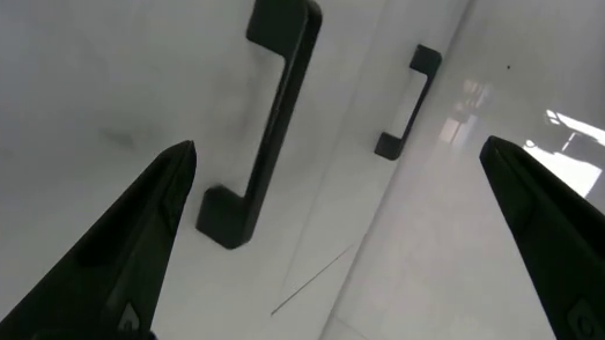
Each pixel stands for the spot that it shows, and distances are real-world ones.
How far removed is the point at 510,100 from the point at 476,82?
4.9 centimetres

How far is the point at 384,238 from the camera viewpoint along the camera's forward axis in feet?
1.83

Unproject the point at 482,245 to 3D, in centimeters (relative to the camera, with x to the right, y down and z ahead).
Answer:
(24.9, 10.5, 50.7)

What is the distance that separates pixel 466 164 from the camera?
20.16 inches

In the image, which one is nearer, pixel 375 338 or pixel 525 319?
pixel 525 319

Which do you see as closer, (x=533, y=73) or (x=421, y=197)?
(x=533, y=73)

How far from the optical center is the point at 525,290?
47.9 cm

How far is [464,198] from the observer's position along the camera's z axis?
1.700 ft

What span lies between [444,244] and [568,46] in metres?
0.30

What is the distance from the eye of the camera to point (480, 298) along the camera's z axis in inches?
20.15

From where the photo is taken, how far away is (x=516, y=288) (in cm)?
48.5

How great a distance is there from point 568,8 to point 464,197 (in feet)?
0.85

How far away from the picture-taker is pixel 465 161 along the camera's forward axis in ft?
1.68

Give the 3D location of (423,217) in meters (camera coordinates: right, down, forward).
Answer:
(0.180, 0.071, 0.548)

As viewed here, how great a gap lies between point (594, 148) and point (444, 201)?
0.19m

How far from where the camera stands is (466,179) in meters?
0.51

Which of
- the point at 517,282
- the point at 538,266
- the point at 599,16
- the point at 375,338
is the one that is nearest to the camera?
the point at 538,266
